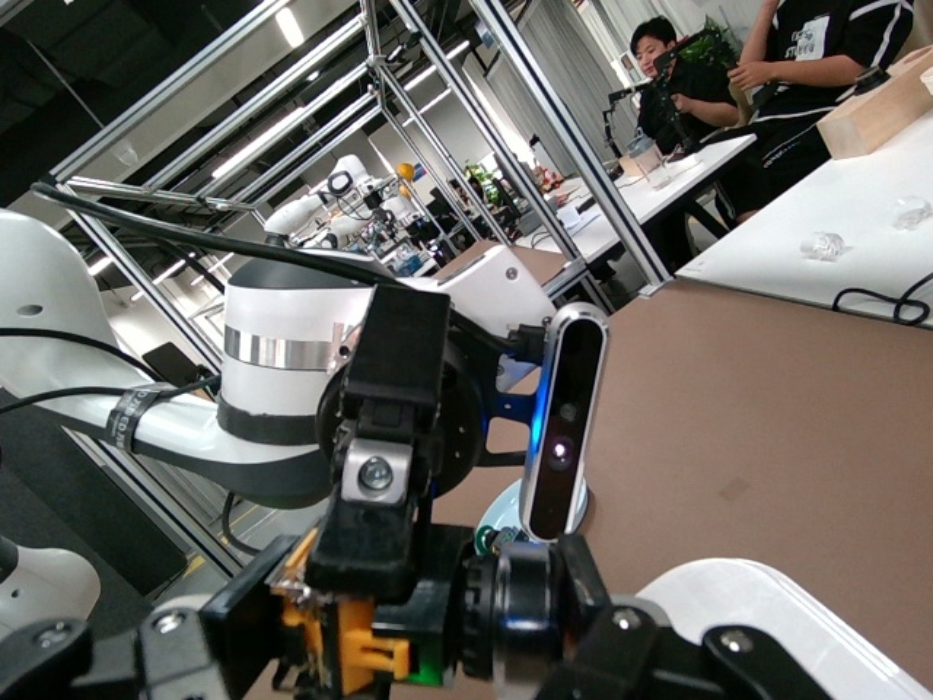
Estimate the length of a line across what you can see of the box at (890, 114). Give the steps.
Actual span ≈ 9.4 cm
Opposite edges: (874, 91), (901, 129)
Apparent span = √((901 - 874)² + (129 - 91)²) = 47 px
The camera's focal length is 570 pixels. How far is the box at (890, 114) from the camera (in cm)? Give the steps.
Depth = focal length × actual span / apparent span = 570 × 9.4 / 47 = 114.0 cm
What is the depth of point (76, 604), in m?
0.605
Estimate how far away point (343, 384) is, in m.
0.149
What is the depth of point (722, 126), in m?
2.368
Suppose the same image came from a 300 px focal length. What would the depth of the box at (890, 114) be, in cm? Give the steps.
Depth = focal length × actual span / apparent span = 300 × 9.4 / 47 = 60.0 cm
